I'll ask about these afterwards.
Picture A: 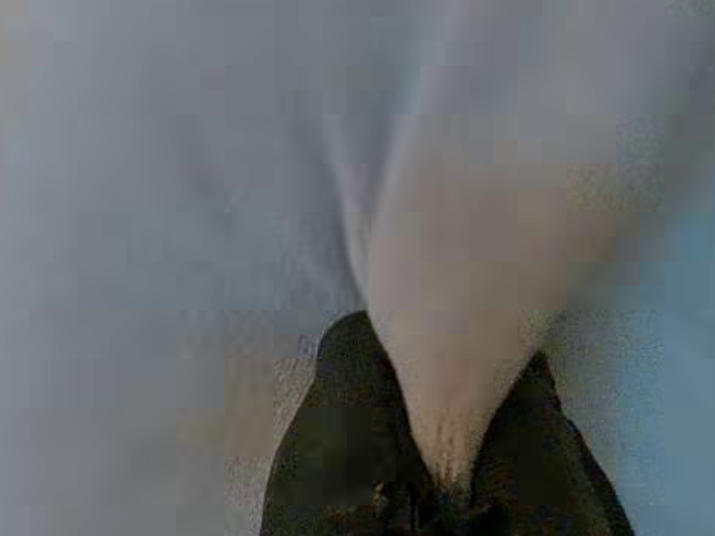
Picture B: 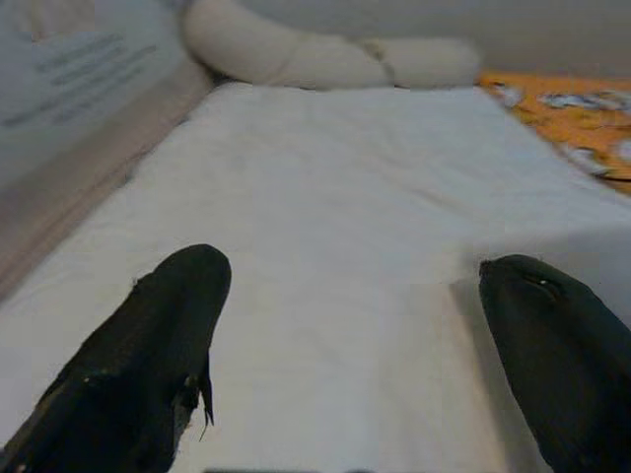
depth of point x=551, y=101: 910mm
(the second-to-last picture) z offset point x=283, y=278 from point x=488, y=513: 30mm
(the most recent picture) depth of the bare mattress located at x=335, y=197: 576mm
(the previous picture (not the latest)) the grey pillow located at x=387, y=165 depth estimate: 79mm
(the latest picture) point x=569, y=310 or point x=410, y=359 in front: point x=569, y=310
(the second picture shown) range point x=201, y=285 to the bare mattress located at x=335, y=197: 499mm
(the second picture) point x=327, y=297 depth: 412mm
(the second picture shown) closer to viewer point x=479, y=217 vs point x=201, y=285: point x=201, y=285
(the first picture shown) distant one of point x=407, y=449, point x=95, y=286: point x=95, y=286
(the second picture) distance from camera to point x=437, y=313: 399mm
